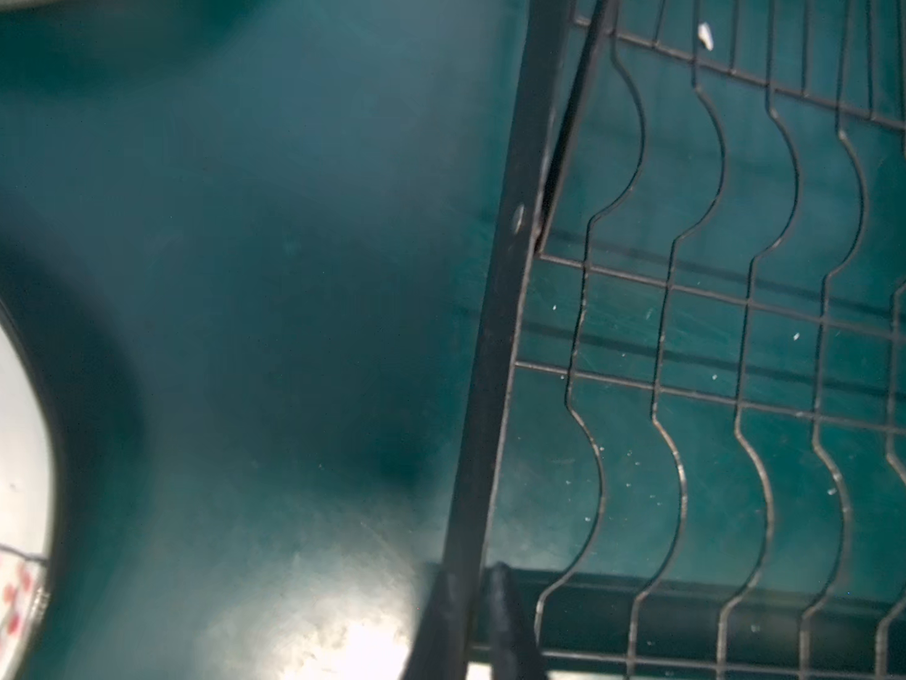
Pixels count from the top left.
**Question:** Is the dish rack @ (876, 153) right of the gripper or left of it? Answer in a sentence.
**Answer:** It's right for the dish rack.

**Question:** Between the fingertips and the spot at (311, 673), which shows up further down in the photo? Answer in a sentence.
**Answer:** The spot at (311, 673) is further down in the photo.

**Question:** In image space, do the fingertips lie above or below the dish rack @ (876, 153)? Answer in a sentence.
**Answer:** In the picture, the fingertips are below the dish rack @ (876, 153).

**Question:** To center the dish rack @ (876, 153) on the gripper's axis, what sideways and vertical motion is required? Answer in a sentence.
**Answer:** You'd move 18.8 cm right and 7.7 cm up.

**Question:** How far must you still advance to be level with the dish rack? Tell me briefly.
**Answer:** 14.3 cm forward.

